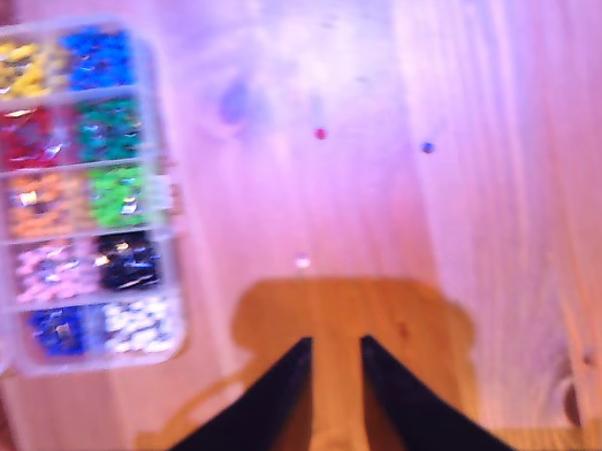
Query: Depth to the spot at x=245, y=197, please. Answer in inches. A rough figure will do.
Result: 8 in
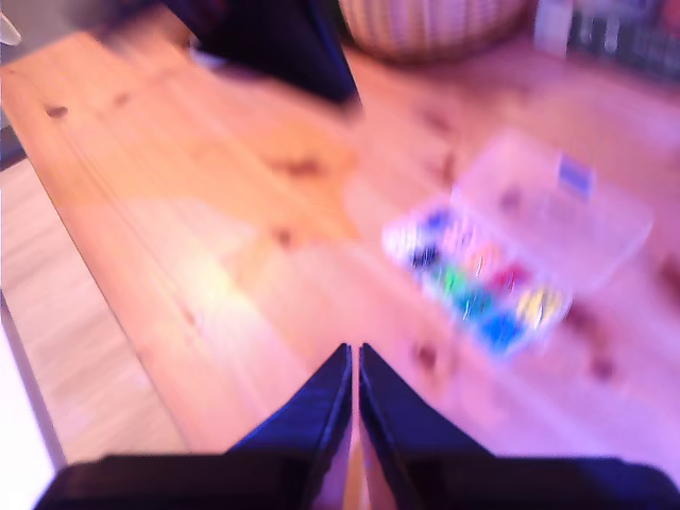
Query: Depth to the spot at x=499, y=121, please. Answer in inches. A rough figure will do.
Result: 17 in
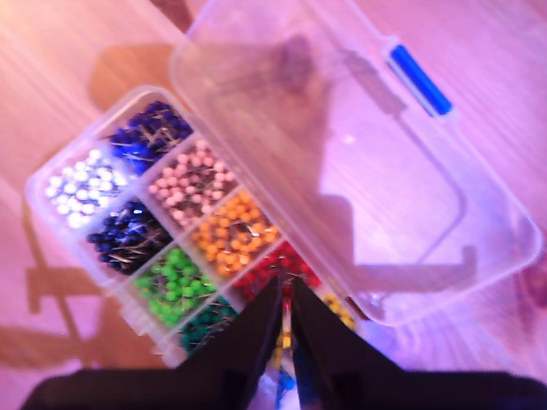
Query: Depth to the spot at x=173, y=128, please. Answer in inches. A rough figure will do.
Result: 6 in
